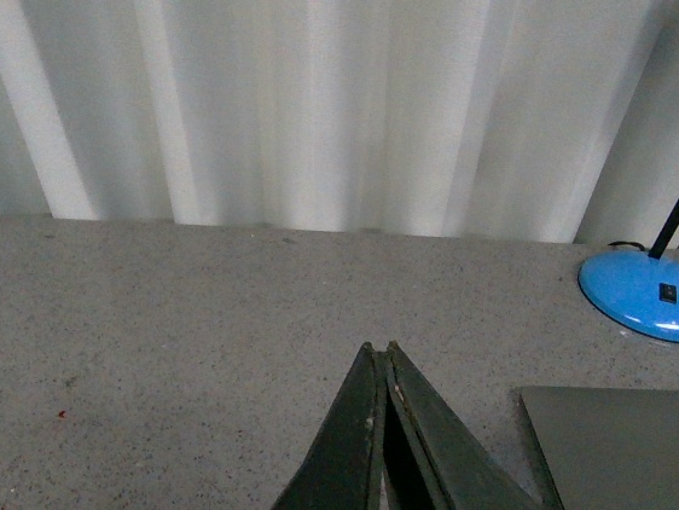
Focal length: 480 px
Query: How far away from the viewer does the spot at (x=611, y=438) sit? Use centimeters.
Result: 36.1 centimeters
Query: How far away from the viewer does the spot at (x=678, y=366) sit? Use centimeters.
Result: 43.6 centimeters
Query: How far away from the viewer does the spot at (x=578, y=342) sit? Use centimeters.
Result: 45.4 centimeters
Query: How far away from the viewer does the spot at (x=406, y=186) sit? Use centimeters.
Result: 56.8 centimeters
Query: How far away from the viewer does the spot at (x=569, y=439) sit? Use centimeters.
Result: 35.7 centimeters
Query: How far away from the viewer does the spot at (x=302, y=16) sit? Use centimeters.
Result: 45.0 centimeters
